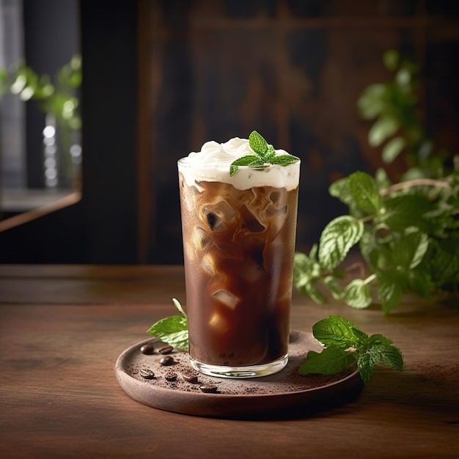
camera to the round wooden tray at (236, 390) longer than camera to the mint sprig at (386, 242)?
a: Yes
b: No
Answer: b
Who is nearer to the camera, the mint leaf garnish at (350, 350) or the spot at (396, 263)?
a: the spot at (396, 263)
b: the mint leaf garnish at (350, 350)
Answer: b
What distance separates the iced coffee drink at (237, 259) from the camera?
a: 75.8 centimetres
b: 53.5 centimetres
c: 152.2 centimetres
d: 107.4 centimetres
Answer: a
